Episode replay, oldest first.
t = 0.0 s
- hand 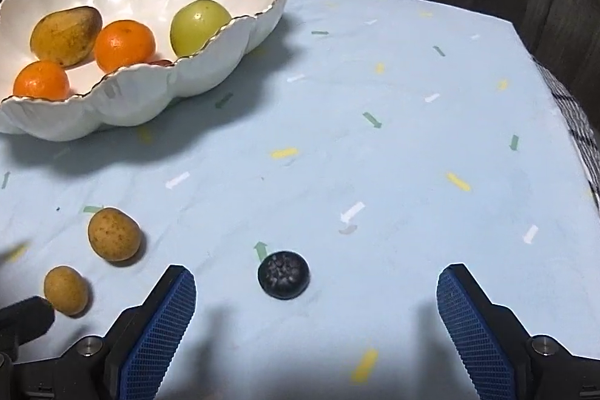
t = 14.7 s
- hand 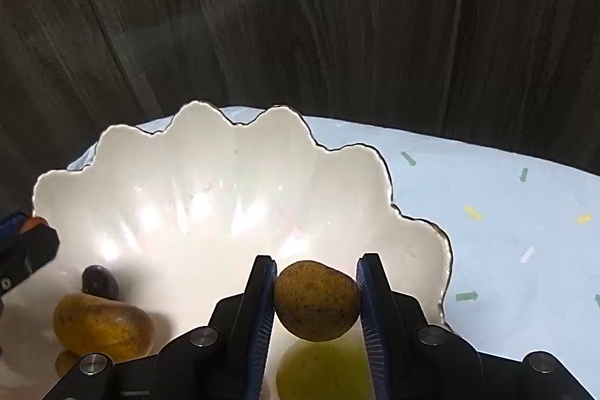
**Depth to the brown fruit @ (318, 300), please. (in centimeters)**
9.9

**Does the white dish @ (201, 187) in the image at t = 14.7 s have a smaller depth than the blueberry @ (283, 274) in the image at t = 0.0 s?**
no

